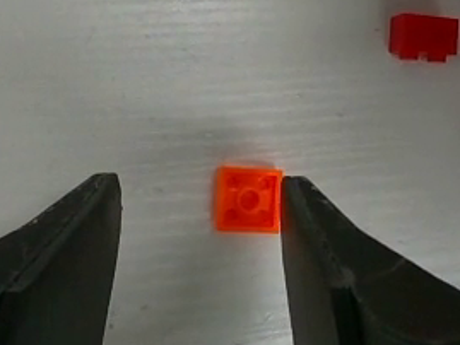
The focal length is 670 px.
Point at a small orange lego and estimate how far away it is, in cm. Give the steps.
Position in the image: (248, 192)
Opposite edges: (246, 231), (248, 167)
Size in the image = sqrt((248 - 246)**2 + (231 - 167)**2) = 64 px
Physical size ~ 1.6 cm
Distance = focal length * physical size / size in the image = 670 * 1.6 / 64 = 16.8 cm
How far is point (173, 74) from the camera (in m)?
0.17
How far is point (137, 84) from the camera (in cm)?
16.4
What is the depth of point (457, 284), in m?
0.18
